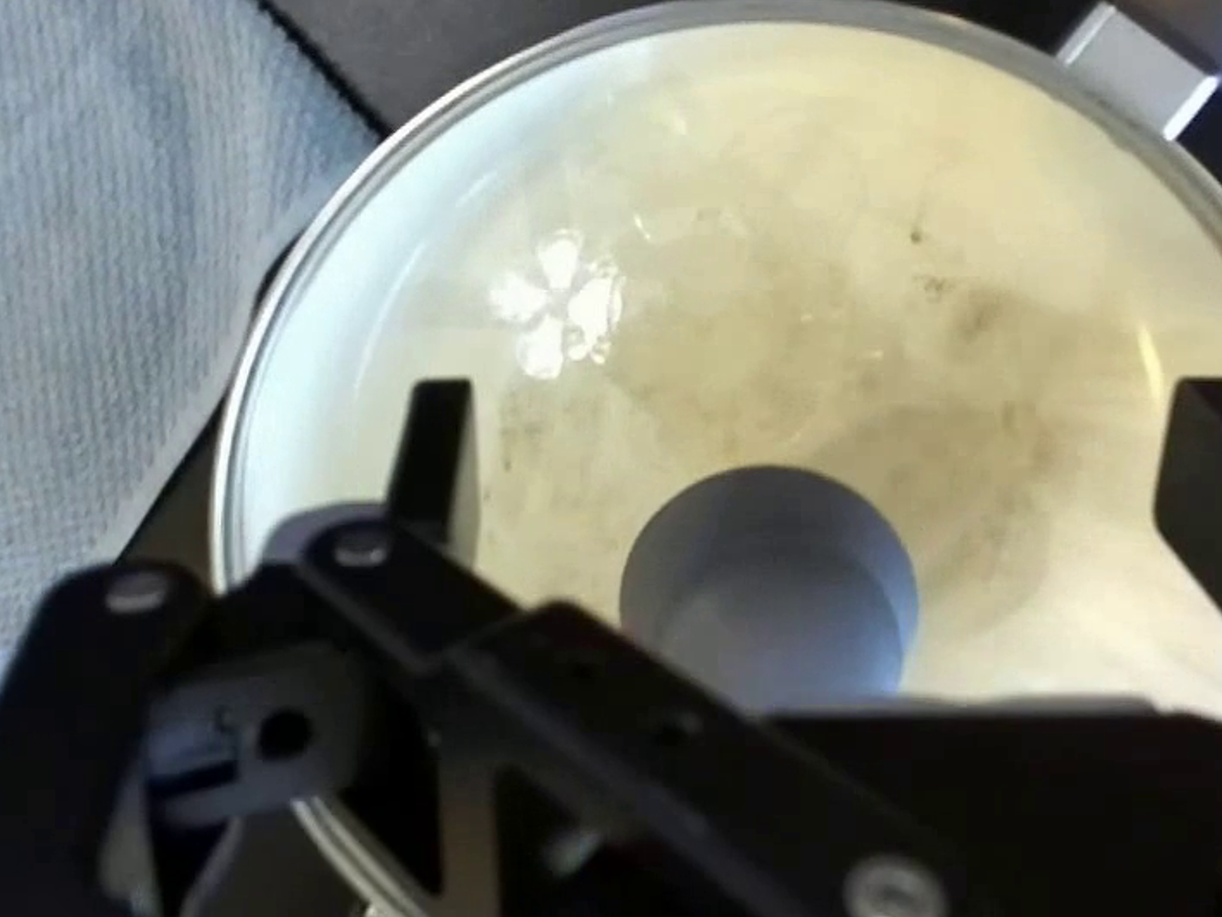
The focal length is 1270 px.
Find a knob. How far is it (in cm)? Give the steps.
Position in the image: (770, 582)
Endpoints: (620, 588), (917, 588)
Apparent size = 917 - 620 = 297 px
True size ~ 6.3 cm
Depth = focal length * true size / apparent size = 1270 * 6.3 / 297 = 26.9 cm
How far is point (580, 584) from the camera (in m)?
0.39
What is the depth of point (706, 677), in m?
0.26
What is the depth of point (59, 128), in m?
0.37
